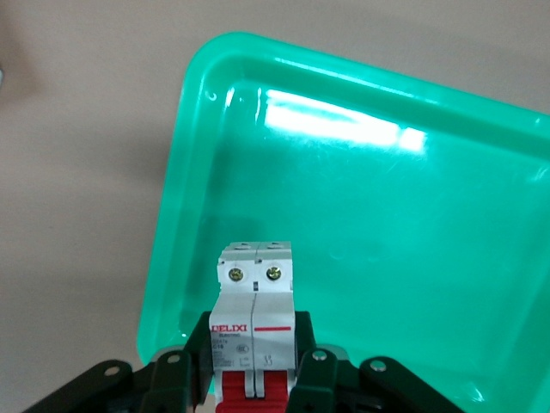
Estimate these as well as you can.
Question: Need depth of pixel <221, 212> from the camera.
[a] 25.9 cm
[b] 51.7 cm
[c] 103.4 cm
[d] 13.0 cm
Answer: a

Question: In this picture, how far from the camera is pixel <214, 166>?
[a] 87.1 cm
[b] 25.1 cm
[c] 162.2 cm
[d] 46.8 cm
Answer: b

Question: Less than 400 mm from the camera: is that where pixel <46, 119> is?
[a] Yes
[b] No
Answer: a

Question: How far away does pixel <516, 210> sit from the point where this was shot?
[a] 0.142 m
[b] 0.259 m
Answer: b

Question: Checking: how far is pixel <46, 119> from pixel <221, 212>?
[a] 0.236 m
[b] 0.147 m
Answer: b

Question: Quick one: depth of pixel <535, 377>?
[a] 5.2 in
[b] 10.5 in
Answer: b

